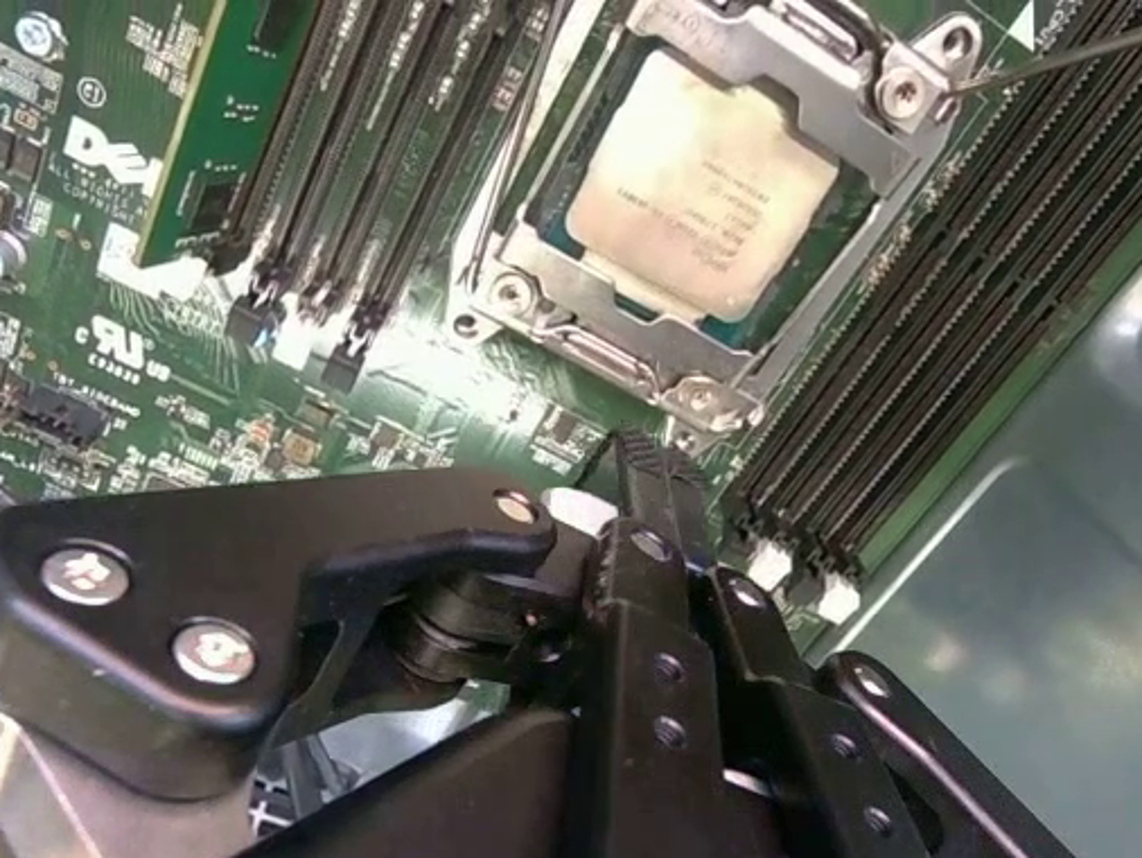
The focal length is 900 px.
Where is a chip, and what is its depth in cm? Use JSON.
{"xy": [700, 193], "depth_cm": 17.2}
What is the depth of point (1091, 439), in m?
0.18
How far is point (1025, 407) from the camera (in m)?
0.20
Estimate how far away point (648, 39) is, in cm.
16.1
